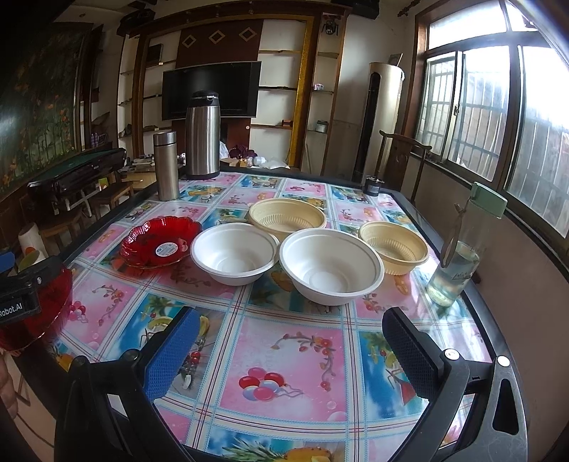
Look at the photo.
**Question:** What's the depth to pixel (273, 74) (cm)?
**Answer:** Pixel (273, 74) sits about 191.1 cm away.

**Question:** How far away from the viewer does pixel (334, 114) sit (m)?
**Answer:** Estimated at 2.093 m.

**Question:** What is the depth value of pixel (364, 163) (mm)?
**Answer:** About 2023 mm from the camera.

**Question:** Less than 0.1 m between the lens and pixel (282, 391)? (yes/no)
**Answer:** No

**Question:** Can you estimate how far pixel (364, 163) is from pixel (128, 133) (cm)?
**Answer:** 315.9 cm

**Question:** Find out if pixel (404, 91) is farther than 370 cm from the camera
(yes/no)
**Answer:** No

